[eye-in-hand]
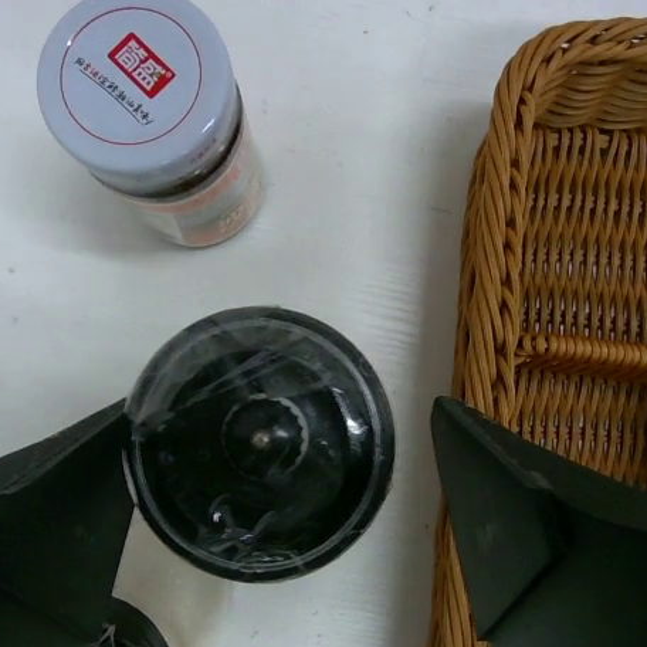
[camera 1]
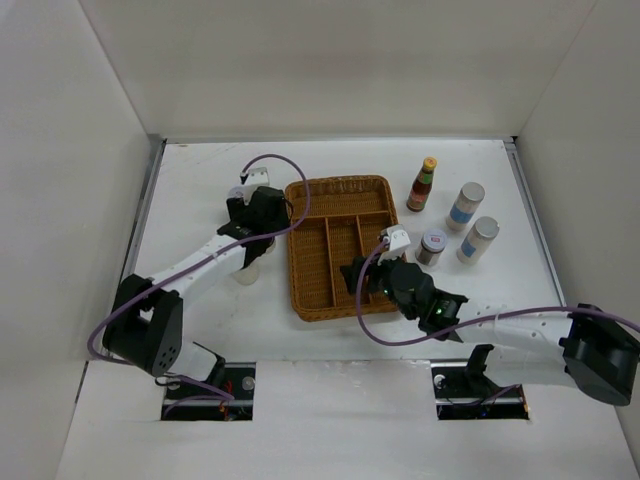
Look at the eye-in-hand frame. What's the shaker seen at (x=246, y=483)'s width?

Around 6.0 cm across.

